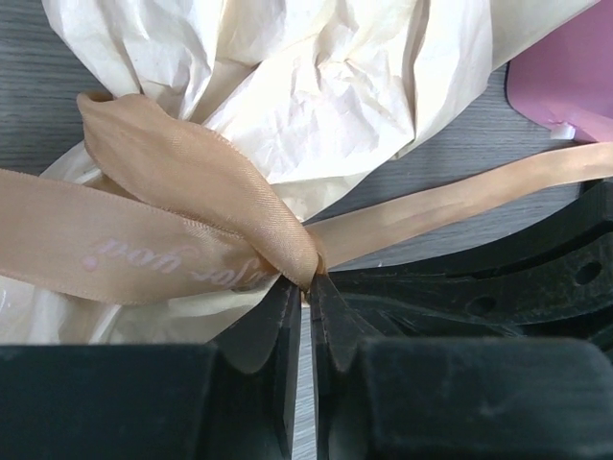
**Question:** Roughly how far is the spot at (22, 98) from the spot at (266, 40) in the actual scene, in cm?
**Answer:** ~8.6 cm

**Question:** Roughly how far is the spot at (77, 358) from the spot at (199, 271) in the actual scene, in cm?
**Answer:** ~9.7 cm

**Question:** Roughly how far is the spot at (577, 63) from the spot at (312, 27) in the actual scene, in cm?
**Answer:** ~17.8 cm

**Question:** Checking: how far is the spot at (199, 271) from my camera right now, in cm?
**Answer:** About 13.0 cm.

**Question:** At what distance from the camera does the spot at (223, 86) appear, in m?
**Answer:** I'd say 0.115 m.

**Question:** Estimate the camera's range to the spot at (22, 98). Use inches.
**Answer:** 5.3 in.

